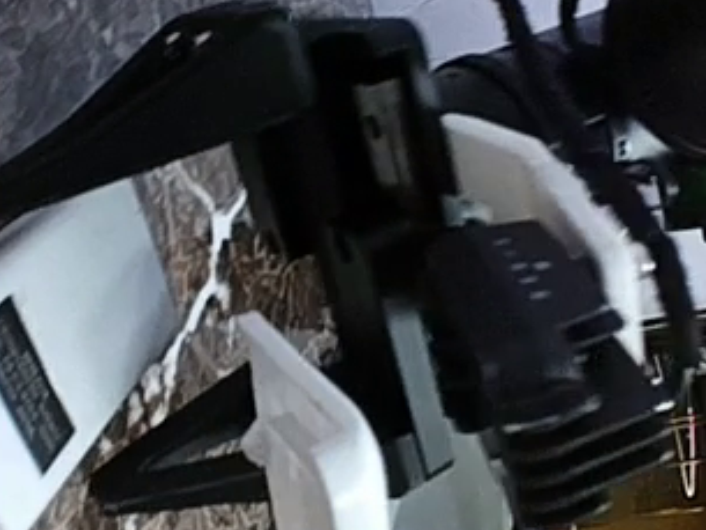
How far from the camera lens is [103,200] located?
0.653 feet

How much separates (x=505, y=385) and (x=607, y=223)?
3.9 cm

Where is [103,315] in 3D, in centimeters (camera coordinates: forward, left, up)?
(19.3, 6.2, -1.4)

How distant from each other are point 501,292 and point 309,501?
0.153ft

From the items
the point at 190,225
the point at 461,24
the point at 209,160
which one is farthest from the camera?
the point at 461,24

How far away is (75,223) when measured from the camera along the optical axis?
187 millimetres

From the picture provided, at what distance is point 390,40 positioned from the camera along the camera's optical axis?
163 millimetres

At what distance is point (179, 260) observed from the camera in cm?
27.4

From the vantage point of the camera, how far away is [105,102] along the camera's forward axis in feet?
0.579

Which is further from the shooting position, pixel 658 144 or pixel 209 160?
pixel 209 160

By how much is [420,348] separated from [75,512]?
10.1cm

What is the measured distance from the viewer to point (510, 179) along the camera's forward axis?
166 millimetres

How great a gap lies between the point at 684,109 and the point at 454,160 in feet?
0.195

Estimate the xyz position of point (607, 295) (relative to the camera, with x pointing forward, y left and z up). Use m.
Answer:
(0.110, -0.036, -0.005)

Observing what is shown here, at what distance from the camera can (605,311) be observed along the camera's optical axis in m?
0.107

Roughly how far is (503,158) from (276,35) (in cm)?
5.5

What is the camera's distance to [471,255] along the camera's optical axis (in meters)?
0.128

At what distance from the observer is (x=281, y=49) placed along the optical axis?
0.150 meters

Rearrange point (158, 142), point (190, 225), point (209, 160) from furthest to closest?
point (209, 160)
point (190, 225)
point (158, 142)

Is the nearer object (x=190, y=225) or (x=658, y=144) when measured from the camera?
(x=658, y=144)

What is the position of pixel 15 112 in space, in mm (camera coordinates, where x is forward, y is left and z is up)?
(194, 89, 38)

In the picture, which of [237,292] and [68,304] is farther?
[237,292]

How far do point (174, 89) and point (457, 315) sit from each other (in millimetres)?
71
